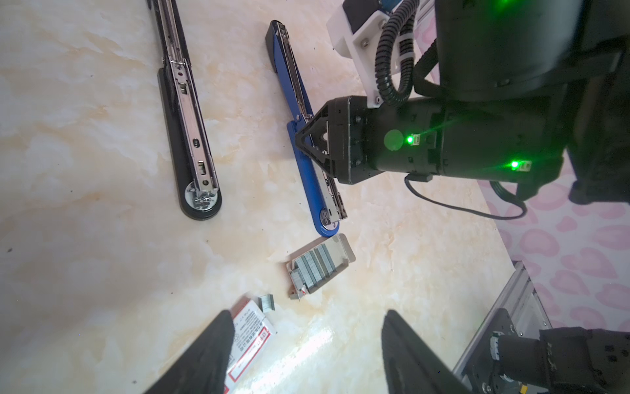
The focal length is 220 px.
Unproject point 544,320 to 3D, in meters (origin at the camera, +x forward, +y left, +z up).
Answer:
(0.557, -0.600, -0.292)

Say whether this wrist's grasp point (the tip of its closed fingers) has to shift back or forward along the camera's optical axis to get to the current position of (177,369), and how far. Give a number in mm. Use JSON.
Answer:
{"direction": "back", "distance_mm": 30}

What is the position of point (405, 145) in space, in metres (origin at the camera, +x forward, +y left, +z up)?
(0.165, -0.074, 0.036)

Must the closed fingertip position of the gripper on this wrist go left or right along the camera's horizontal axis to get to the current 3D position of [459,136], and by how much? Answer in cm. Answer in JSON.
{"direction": "right", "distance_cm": 9.8}

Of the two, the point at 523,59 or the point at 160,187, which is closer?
the point at 523,59

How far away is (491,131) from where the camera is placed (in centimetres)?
12.9

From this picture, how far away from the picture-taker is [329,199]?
27.4cm

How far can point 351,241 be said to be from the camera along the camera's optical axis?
0.303 metres

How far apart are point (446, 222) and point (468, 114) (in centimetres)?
37.6

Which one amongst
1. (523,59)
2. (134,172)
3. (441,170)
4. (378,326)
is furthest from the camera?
(378,326)

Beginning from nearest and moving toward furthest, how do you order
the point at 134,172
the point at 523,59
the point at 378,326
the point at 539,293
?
the point at 523,59
the point at 134,172
the point at 378,326
the point at 539,293

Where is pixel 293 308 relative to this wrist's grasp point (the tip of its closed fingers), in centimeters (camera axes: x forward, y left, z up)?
(14.1, 1.3, -6.0)

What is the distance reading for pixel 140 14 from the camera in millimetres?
240

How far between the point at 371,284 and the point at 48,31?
0.413 m

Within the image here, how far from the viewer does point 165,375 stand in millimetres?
63

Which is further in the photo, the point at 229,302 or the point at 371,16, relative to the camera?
the point at 229,302

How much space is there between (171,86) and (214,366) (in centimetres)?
22.7

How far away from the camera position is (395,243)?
35.0 centimetres

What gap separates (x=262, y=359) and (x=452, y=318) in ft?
1.099

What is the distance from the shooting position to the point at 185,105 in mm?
209

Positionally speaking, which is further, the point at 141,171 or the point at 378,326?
the point at 378,326

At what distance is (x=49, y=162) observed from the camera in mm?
169

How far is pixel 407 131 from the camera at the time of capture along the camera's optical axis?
16.3cm

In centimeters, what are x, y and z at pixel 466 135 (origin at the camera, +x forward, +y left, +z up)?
(13.8, -10.0, 3.5)

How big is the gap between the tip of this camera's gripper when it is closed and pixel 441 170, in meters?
0.137

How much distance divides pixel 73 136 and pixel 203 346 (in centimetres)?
21.2

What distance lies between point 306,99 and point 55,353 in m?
0.314
